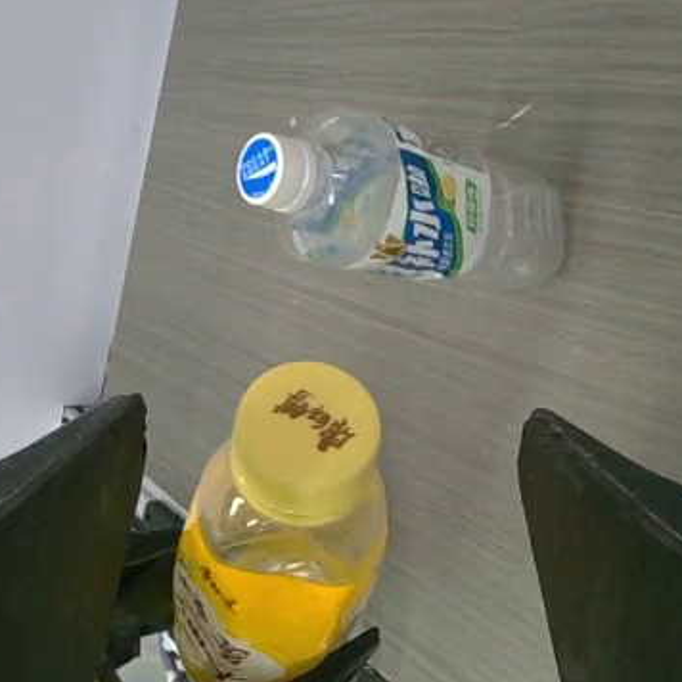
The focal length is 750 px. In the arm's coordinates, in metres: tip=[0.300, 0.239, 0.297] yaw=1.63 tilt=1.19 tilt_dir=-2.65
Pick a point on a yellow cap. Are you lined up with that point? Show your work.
Yellow cap: at (301, 414)
Going straight down, the gripper lands at: (327, 421)
Offset right in the image ≈ -0.004 m
Offset up in the image ≈ 0.001 m
Image right, in the arm's axes = (cos(yaw), sin(yaw)) = (cos(1.63), sin(1.63)) = (-0.059, 0.998)
Image up, in the arm's axes = (-sin(yaw), cos(yaw)) = (-0.998, -0.059)
Move = offset right × image right + offset up × image up = -0.004 × (-0.059, 0.998) + 0.001 × (-0.998, -0.059) = (-0.001, -0.004) m
New position = tip + move = (0.300, 0.239) + (-0.001, -0.004) = (0.299, 0.235) m
Distance to move = √((-0.001)² + (-0.004)²) = 0.004 m
Lined up (within 0.02 m)? 0.004 < 0.02, so yes
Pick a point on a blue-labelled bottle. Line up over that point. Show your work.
Blue-labelled bottle: at (409, 223)
Going straight down, the gripper lands at: (327, 421)
Offset right in the image ≈ -0.099 m, after correcting for the viewing angle (in raw pixels, the point is right of the landing spot)
Offset up in the image ≈ 0.087 m
Image right, in the arm's axes = (cos(yaw), sin(yaw)) = (cos(1.63), sin(1.63)) = (-0.059, 0.998)
Image up, in the arm's axes = (-sin(yaw), cos(yaw)) = (-0.998, -0.059)
Move = offset right × image right + offset up × image up = -0.099 × (-0.059, 0.998) + 0.087 × (-0.998, -0.059) = (-0.081, -0.104) m
New position = tip + move = (0.300, 0.239) + (-0.081, -0.104) = (0.219, 0.135) m
Distance to move = √((-0.081)² + (-0.104)²) = 0.132 m
Lined up already (within 0.02 m)? 0.132 ≥ 0.02, so no
